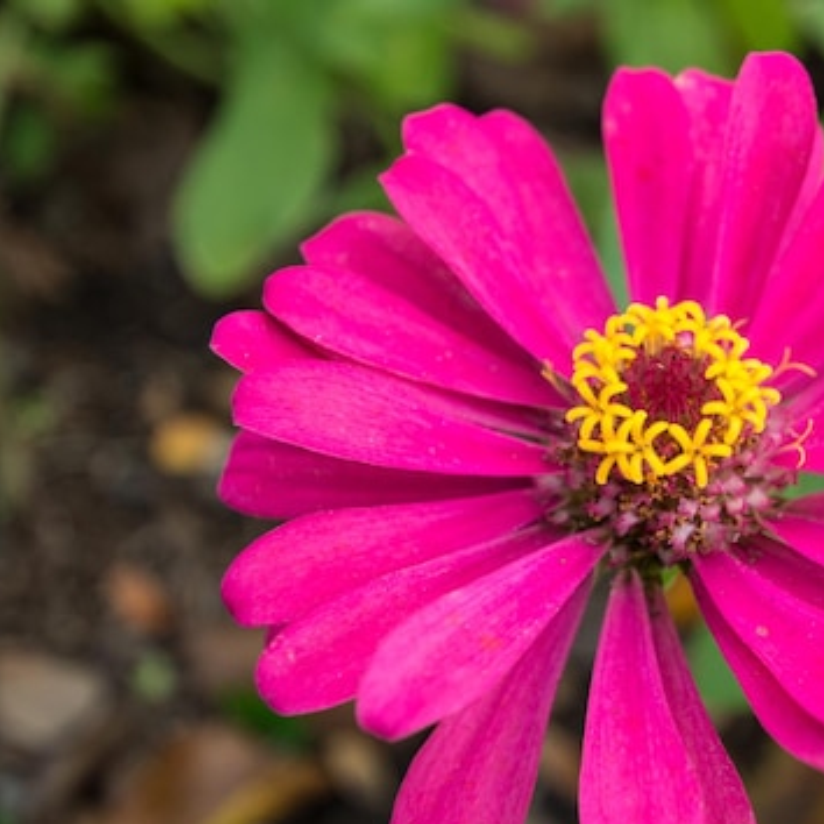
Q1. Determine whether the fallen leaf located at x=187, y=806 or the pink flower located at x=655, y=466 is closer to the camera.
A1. the pink flower

